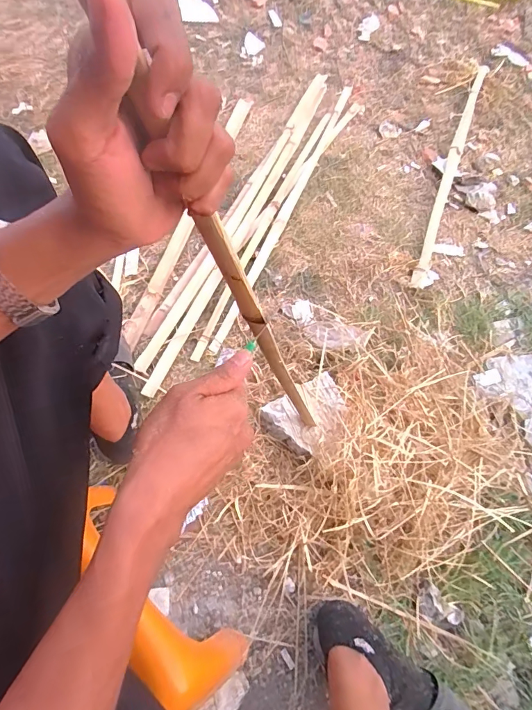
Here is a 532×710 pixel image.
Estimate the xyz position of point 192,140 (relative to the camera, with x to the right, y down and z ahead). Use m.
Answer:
(-0.033, -0.095, 0.181)

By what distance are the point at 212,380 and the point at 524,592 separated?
619 millimetres

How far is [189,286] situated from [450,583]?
2.174 ft

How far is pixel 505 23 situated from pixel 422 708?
5.666 ft

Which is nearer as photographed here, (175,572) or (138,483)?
(138,483)

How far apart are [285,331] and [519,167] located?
2.583 feet

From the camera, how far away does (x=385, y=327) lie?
79.7cm

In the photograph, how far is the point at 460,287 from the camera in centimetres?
86.0

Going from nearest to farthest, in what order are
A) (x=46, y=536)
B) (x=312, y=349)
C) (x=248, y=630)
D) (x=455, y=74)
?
(x=46, y=536) → (x=248, y=630) → (x=312, y=349) → (x=455, y=74)

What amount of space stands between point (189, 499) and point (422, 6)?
162.7cm

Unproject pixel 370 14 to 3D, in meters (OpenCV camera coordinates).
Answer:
(0.317, -1.032, 1.233)

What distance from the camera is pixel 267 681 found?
552mm

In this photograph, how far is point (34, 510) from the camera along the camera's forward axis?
11.82 inches

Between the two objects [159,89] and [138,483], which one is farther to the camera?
[138,483]

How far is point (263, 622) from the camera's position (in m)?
0.574

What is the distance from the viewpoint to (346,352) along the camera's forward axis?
2.364 feet

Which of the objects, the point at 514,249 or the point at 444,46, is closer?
the point at 514,249

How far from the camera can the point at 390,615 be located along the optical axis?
1.915 feet

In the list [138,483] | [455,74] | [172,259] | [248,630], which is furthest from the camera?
[455,74]

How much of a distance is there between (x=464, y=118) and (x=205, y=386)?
114.5 centimetres

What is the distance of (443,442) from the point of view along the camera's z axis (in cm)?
64.4

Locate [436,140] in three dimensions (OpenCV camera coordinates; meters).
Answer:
(0.440, -0.552, 1.048)

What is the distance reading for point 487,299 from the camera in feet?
2.766
